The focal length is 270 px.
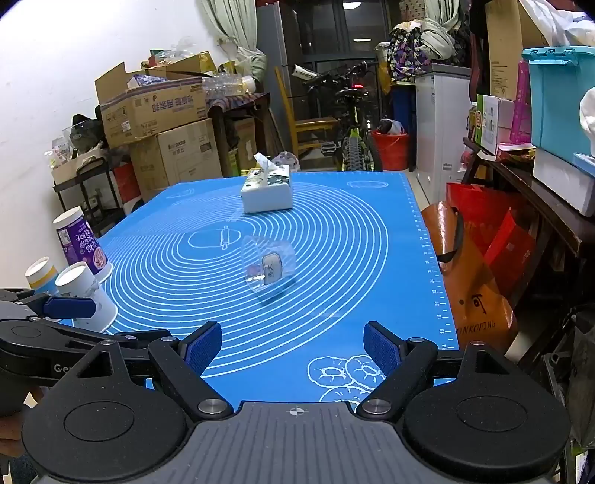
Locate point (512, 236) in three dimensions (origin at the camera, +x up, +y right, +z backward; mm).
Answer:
(69, 582, -580)

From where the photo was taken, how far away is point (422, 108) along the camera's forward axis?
1.409 metres

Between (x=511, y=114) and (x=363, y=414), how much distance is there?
1002mm

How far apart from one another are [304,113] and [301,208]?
256.5cm

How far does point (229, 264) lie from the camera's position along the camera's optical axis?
1.213 ft

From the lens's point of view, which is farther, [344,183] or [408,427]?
[344,183]

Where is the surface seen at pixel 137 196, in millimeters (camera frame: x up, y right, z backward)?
(326, -785, -1196)

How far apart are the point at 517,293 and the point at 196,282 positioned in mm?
701

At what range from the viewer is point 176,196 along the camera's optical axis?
683 mm

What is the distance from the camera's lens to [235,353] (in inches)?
9.52

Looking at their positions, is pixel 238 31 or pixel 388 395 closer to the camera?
pixel 388 395

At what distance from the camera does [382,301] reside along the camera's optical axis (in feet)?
0.907

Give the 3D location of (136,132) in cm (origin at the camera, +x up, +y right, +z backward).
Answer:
(51.4, -63.4, -88.9)

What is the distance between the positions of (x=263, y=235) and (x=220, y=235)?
0.078 metres

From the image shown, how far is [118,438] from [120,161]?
1443 millimetres

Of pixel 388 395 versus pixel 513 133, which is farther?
pixel 513 133

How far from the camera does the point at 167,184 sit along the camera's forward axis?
1.094m

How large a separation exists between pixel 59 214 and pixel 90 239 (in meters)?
1.161

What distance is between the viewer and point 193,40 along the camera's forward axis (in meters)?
1.428

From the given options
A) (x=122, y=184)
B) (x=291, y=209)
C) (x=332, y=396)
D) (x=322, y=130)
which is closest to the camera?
(x=332, y=396)

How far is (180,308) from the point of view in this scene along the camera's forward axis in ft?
0.991

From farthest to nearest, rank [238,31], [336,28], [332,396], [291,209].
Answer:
1. [336,28]
2. [238,31]
3. [291,209]
4. [332,396]

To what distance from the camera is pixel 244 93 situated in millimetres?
1499
